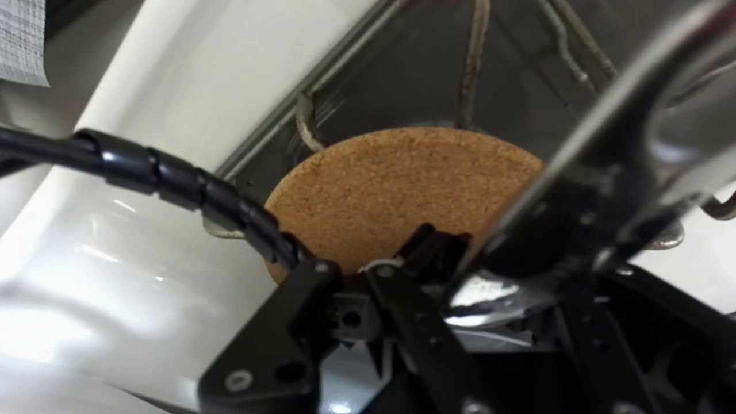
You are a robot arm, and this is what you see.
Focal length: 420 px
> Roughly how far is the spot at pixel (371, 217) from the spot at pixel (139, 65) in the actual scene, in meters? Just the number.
0.132
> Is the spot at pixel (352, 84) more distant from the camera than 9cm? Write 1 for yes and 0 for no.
1
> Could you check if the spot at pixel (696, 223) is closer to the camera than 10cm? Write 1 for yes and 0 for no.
0
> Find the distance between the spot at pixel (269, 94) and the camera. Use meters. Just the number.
0.217
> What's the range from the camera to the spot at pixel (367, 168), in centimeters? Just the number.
19.7
